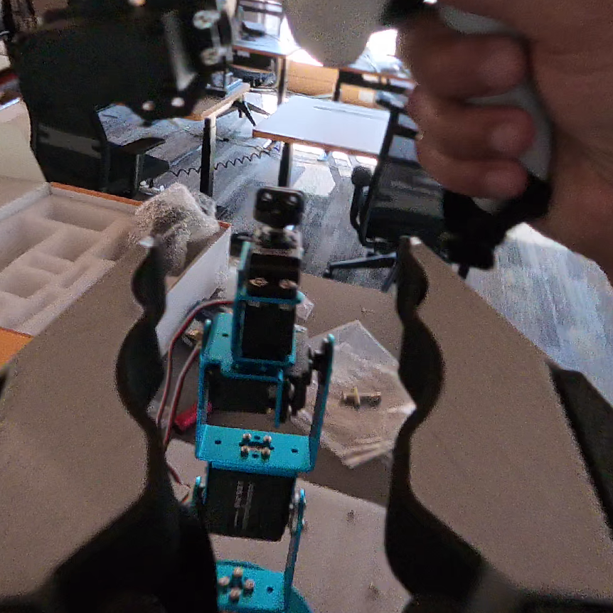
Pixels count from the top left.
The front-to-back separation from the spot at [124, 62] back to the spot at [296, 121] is 259.5cm.
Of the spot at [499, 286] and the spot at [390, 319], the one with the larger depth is the spot at [499, 286].
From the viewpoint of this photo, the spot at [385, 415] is 64.3cm away.
